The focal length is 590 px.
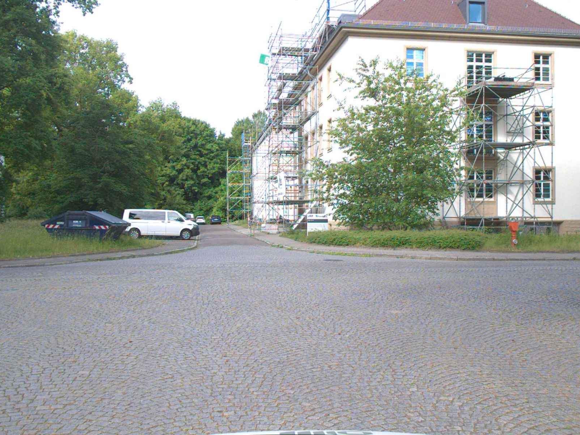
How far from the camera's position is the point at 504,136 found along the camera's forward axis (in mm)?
36221

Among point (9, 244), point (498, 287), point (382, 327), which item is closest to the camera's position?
point (382, 327)

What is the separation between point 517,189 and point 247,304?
3046cm

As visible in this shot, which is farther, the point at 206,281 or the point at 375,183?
the point at 375,183

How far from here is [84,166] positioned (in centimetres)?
5414

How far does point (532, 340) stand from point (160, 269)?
1134cm

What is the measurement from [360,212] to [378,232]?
73.3 inches

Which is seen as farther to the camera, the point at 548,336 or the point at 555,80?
the point at 555,80

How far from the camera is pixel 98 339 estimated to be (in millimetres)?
7503

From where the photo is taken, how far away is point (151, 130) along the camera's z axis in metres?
71.2

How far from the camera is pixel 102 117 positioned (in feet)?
174

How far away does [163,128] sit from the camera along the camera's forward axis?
6686cm

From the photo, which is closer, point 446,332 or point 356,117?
point 446,332

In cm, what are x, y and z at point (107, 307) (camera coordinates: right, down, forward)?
(-311, 147, 1005)

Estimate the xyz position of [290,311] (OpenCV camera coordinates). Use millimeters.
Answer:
(5, 1447, 9413)

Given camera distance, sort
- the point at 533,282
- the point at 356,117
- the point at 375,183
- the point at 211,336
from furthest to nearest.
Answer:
the point at 356,117, the point at 375,183, the point at 533,282, the point at 211,336

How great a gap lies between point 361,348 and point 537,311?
4.22 m

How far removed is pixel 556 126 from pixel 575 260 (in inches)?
773

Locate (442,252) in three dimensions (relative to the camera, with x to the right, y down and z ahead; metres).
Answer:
(6.17, 1.35, 23.72)

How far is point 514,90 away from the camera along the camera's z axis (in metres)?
33.7

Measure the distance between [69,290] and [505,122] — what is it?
30825 mm

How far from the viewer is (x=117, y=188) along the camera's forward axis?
52.7m

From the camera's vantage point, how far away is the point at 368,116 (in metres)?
28.8
